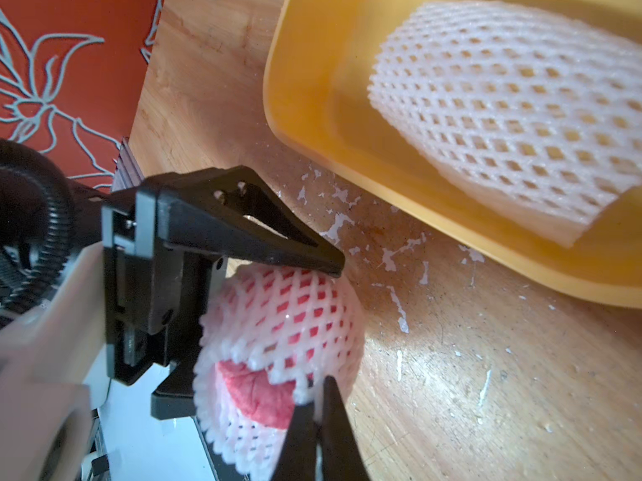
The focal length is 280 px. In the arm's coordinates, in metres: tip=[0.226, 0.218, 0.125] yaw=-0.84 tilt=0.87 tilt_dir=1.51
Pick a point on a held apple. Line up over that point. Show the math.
Held apple: pixel (258, 397)
Going straight down, the gripper lands at: (432, 335)
Error right in the image ≈ -0.026 m
Error up in the image ≈ -0.006 m
Image right, in the arm's axes = (cos(yaw), sin(yaw)) = (cos(-0.84), sin(-0.84)) = (0.667, -0.745)
Image up, in the arm's axes = (-sin(yaw), cos(yaw)) = (0.745, 0.667)
Move = error right × image right + error up × image up = -0.026 × (0.667, -0.745) + (-0.006) × (0.745, 0.667) = (-0.022, 0.015) m
New position = tip + move = (0.226, 0.218) + (-0.022, 0.015) = (0.204, 0.233) m
Length of the move = √((-0.022)² + 0.015²) = 0.027 m
Lined up before the move (within 0.02 m)? 0.027 ≥ 0.02, so no
